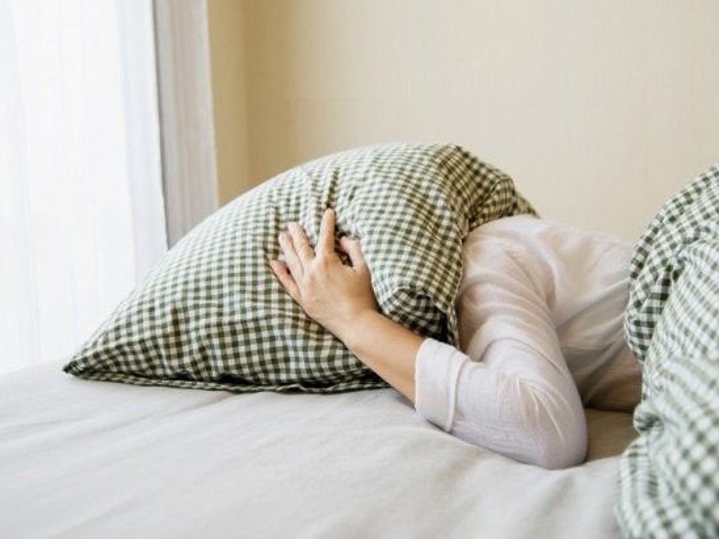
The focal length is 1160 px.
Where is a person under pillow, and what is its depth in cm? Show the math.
Position in the image: (491, 332)
Edge pixels: (273, 272), (617, 366)
Size in pixels = sqrt((617 - 273)^2 + (366 - 272)^2) = 357 px
Actual size ≈ 41.1 cm
Distance = focal length * actual size / size in pixels = 1160 * 41.1 / 357 = 133.5 cm
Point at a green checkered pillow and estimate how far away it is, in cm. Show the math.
Position in the image: (253, 310)
Edge pixels: (68, 373), (509, 180)
Size in pixels = sqrt((509 - 68)^2 + (373 - 180)^2) = 481 px
Actual size ≈ 58.3 cm
Distance = focal length * actual size / size in pixels = 1160 * 58.3 / 481 = 140.6 cm
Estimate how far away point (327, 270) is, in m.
1.393
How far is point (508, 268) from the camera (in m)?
1.397
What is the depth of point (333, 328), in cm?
137.9
